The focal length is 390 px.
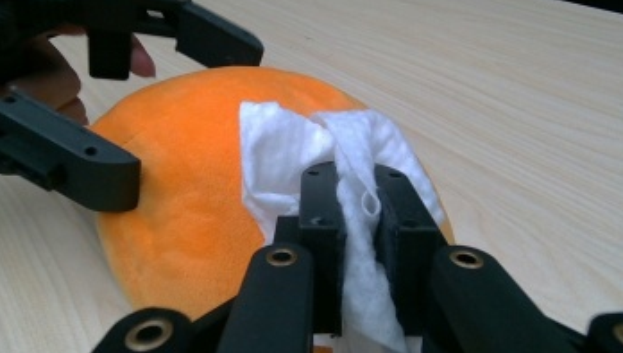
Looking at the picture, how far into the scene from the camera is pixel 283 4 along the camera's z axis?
1.540 ft

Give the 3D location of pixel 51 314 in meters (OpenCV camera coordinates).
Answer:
(-0.132, 0.070, 0.196)

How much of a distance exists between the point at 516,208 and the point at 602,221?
0.04 m

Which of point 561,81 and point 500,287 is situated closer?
point 500,287

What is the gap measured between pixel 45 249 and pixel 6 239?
0.03 meters

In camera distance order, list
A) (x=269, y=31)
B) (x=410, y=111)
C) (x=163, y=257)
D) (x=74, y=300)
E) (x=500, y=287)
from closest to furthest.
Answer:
(x=500, y=287), (x=163, y=257), (x=74, y=300), (x=410, y=111), (x=269, y=31)

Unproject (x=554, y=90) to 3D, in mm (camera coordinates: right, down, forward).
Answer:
(196, -70, 311)

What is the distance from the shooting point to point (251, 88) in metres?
0.14

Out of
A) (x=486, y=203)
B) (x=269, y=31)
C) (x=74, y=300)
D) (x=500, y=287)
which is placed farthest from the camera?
(x=269, y=31)

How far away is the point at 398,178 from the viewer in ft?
0.32

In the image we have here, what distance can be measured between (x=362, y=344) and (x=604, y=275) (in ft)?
0.59

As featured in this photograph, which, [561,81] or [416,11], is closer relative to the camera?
[561,81]

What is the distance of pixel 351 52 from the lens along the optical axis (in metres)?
0.37

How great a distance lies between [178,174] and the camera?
0.11 metres

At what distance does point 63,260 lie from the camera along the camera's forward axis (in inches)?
8.63

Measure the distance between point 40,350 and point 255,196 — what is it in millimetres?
161

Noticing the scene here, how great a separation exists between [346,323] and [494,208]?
179 mm

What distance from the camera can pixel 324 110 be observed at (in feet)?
0.43

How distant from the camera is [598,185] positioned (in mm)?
237

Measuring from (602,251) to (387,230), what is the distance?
0.19m

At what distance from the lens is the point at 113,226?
112 millimetres

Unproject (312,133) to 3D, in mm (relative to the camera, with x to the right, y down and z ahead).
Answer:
(0, -12, 110)

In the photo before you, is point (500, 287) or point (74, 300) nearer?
point (500, 287)
